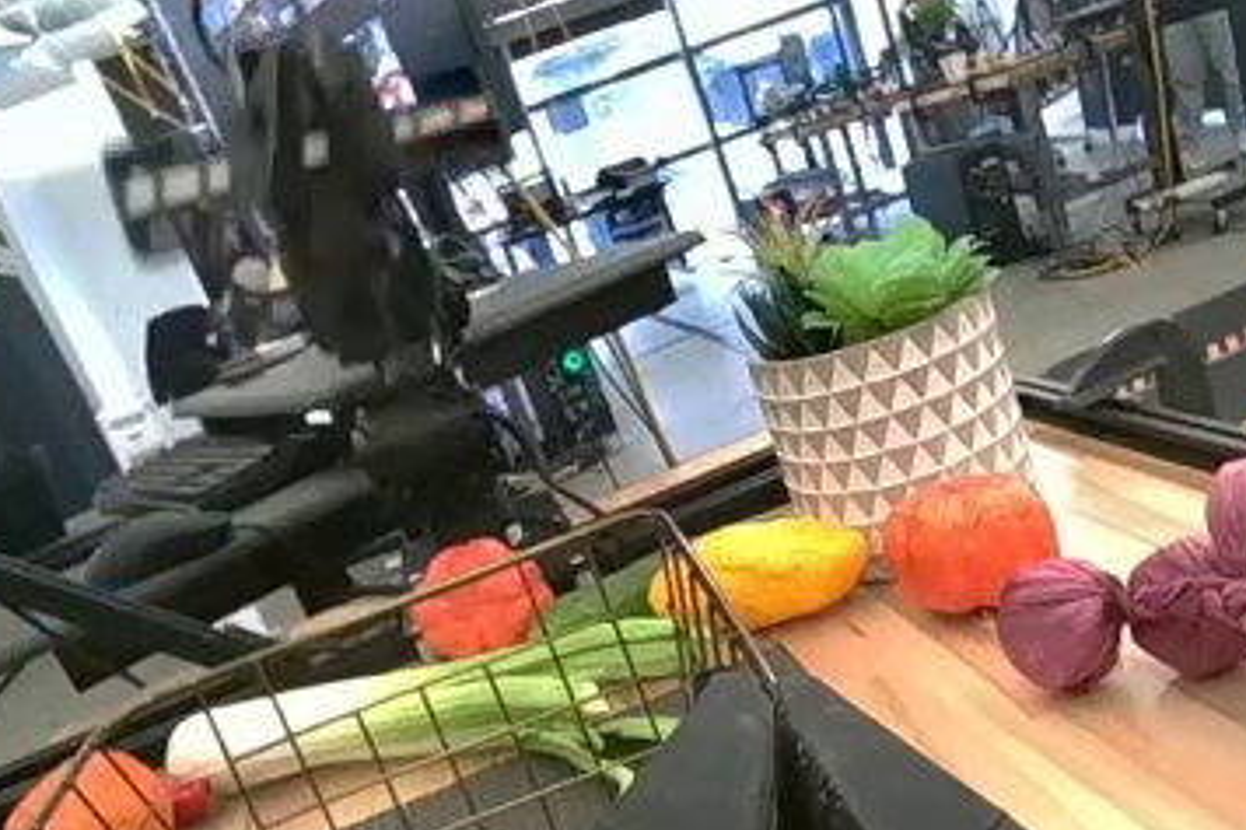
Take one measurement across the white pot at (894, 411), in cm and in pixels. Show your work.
Real span ≈ 12.3 cm
Edges: (781, 459), (1011, 389)
Apparent span = √((1011 - 781)² + (459 - 389)²) = 240 px
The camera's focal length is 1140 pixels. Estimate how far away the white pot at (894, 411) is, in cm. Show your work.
Distance from the camera = focal length × real span / apparent span = 1140 × 12.3 / 240 = 58.4 cm
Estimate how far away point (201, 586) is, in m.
0.909
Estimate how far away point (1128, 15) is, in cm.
308.1
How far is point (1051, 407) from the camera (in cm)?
70.3
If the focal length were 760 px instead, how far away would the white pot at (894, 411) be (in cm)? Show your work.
Distance from the camera = focal length × real span / apparent span = 760 × 12.3 / 240 = 39.0 cm
